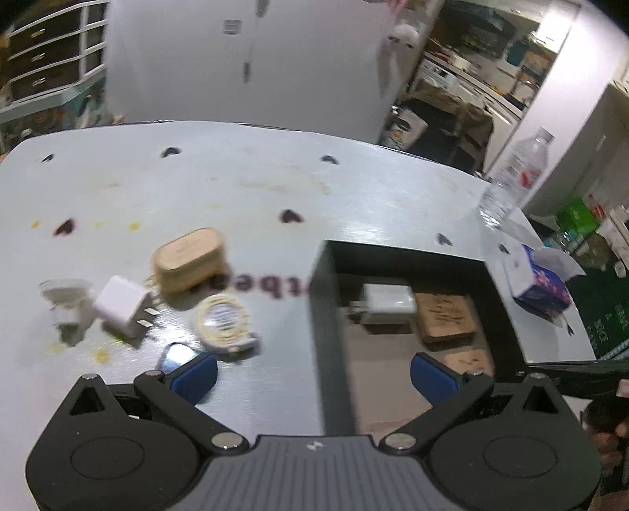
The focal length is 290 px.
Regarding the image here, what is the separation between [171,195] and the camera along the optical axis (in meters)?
0.326

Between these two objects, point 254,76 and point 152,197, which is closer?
point 152,197

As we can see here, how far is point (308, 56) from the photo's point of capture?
795 millimetres

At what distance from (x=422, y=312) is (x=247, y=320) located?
174mm

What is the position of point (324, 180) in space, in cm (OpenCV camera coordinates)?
(1.7, -15.9, 41.7)

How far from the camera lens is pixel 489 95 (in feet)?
5.059

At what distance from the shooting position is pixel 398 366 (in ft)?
0.888

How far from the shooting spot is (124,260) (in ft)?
0.850

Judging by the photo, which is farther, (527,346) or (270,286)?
(527,346)

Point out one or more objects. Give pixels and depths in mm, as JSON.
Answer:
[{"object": "beige case", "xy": [186, 259], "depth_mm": 236}, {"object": "small white fitting", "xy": [64, 302], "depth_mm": 186}, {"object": "white plug adapter", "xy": [122, 306], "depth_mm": 207}]

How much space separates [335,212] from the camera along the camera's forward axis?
38.0 cm

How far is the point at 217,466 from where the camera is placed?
0.050 metres

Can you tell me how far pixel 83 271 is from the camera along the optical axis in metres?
0.238

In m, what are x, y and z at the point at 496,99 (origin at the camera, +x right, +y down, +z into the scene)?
(1.329, -1.362, 1.490)

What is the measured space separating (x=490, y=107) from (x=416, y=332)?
7.295ft

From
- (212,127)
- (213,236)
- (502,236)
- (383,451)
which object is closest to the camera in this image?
(383,451)

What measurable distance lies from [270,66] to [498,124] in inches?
65.52

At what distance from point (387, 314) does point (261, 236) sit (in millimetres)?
161
